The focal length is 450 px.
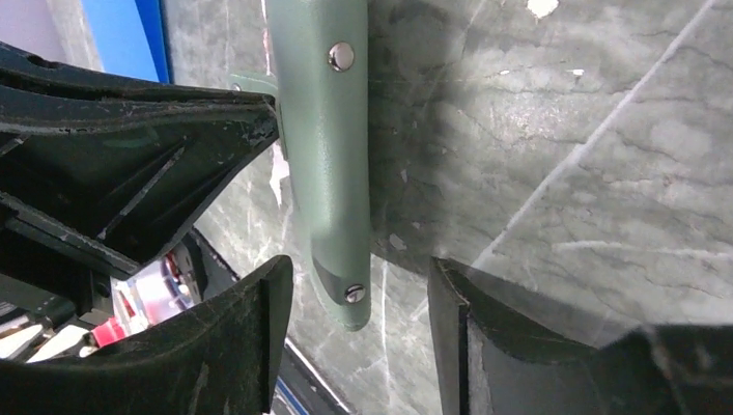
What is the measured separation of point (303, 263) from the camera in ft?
0.778

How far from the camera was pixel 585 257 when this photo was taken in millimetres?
108

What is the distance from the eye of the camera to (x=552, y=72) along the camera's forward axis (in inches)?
3.88

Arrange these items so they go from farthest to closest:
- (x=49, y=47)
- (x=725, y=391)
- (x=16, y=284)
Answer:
(x=49, y=47)
(x=16, y=284)
(x=725, y=391)

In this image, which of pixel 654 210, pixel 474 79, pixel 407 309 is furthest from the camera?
pixel 407 309

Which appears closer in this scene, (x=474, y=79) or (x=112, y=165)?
(x=474, y=79)

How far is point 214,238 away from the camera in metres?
0.348

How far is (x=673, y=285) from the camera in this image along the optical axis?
0.094 meters

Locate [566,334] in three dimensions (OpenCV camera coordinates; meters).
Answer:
(0.055, 0.035, 0.121)

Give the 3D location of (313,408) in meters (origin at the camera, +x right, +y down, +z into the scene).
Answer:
(-0.036, 0.137, 0.307)

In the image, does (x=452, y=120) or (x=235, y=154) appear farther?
(x=235, y=154)

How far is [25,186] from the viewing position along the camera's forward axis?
0.137 metres

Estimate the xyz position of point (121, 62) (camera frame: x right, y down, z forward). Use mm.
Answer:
(-184, -109, 342)

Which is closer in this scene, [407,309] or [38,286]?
[38,286]

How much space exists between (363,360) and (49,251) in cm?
14.1

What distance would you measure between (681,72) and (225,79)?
20.3 centimetres

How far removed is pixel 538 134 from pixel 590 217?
0.023 metres

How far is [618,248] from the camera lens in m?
0.101

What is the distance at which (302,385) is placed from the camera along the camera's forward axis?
0.309 metres

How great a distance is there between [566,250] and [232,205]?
0.223m

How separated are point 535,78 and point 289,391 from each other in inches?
11.90

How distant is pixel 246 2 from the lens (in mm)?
188

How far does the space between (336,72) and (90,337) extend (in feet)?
4.676
